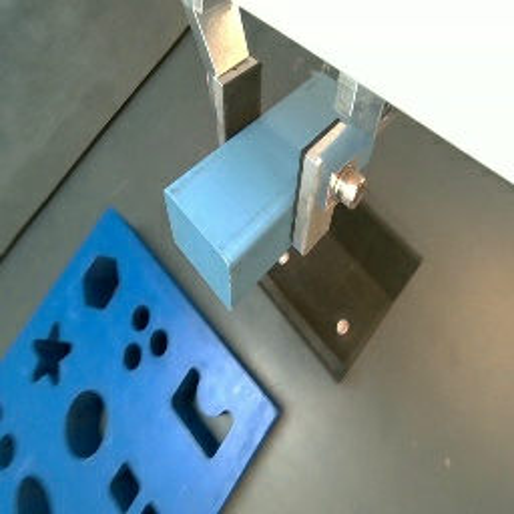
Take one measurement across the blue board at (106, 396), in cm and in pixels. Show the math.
Physical size ≈ 23.6 cm
Edge pixels: (21, 335), (232, 485)
Size in the image = √((232 − 21)² + (485 − 335)²) = 259 px
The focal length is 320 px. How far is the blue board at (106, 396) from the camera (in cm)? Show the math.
Depth = focal length × physical size ÷ size in the image = 320 × 23.6 ÷ 259 = 29.2 cm
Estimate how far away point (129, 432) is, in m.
0.265
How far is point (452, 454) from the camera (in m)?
0.256
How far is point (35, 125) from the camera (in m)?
0.380
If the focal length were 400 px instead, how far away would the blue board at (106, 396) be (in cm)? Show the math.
Depth = focal length × physical size ÷ size in the image = 400 × 23.6 ÷ 259 = 36.4 cm
